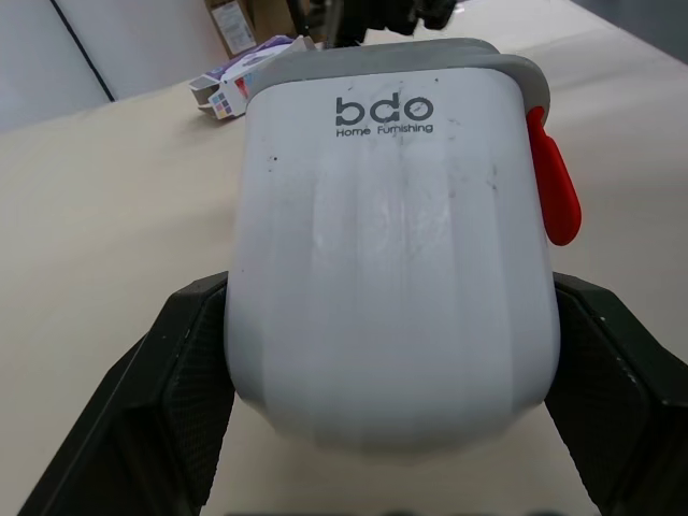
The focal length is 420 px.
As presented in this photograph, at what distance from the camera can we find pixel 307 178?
78 millimetres

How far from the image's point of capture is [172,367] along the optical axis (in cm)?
6.2

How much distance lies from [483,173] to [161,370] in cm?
6.1

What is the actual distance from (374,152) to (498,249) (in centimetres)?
2.8

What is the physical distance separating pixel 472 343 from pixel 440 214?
0.072ft

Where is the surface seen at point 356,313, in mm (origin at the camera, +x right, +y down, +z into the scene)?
(2, 9, 68)

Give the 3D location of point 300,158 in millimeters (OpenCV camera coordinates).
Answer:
(-9, -19, 80)

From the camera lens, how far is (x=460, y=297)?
6.7 centimetres

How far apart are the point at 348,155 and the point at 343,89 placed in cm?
1.7

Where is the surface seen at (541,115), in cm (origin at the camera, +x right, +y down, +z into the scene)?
(4.3, -3.1, 9.1)

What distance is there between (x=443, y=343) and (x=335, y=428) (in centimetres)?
2.2

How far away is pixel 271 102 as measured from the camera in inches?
3.47

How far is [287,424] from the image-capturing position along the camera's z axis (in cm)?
7.0

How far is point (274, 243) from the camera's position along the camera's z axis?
0.244 feet

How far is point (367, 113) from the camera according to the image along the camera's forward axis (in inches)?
3.21

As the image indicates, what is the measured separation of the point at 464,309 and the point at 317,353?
0.024 m

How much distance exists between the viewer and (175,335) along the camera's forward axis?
0.221 feet

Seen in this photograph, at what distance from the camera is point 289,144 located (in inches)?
3.24
